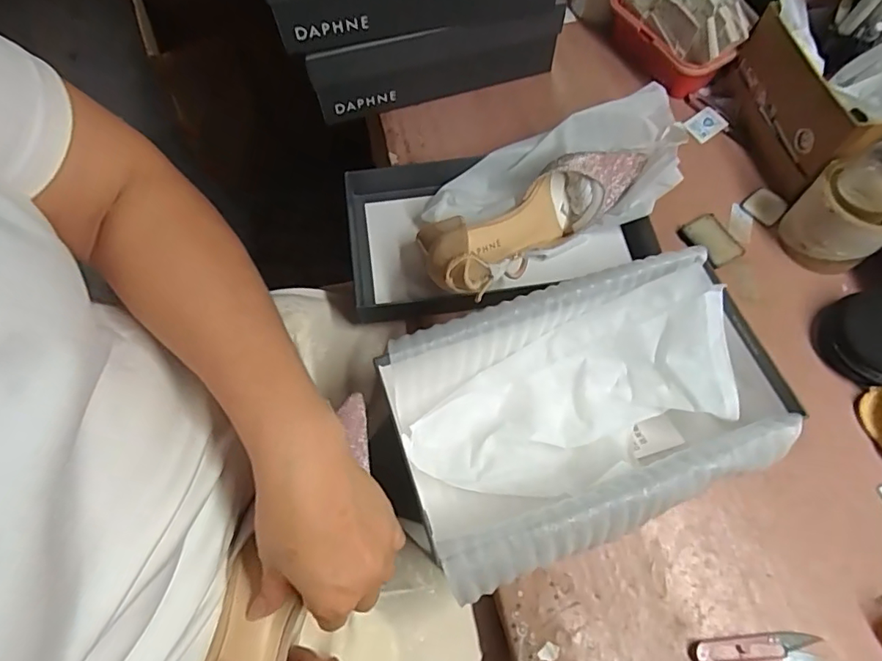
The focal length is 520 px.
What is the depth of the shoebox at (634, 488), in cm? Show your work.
Opposite edges: (386, 491), (750, 329)
Physical size ≈ 33.4 cm
Size in the image = √((750 - 386)² + (491 - 329)²) = 398 px
Depth = focal length · physical size / size in the image = 520 · 33.4 / 398 = 43.6 cm
